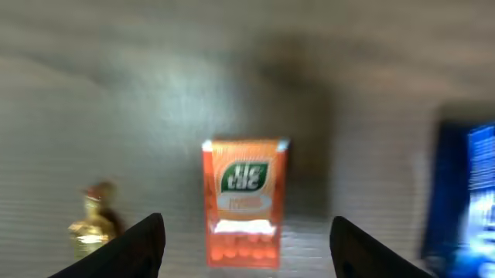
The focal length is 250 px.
Prompt: Which way do we move the blue candy pack to line it up with the gripper, right or left in the photo?
Response: left

Prompt: which way should the gripper go, right or left, to line up with the gold candy?
Response: left

